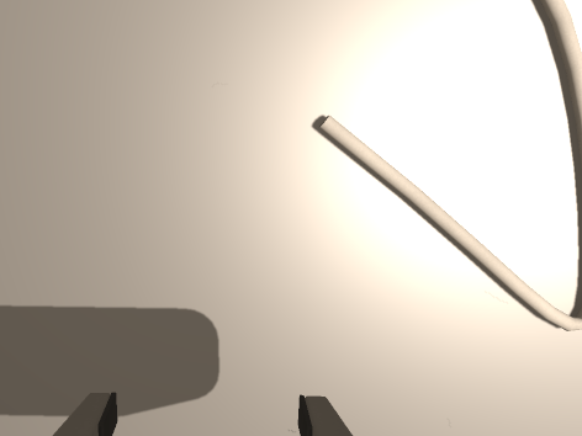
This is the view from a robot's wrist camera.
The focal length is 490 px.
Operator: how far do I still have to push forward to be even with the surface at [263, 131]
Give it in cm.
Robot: 7.2 cm along the approach axis.
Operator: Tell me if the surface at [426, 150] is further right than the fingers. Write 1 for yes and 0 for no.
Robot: 1
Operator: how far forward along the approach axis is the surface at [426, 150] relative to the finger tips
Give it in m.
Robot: Around 0.072 m forward.
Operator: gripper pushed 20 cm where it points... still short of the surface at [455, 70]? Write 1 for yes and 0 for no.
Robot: 0
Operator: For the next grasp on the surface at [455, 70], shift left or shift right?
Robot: That's right.
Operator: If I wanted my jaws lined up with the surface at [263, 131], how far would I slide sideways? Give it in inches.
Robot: Something like 0.8 in to the right.
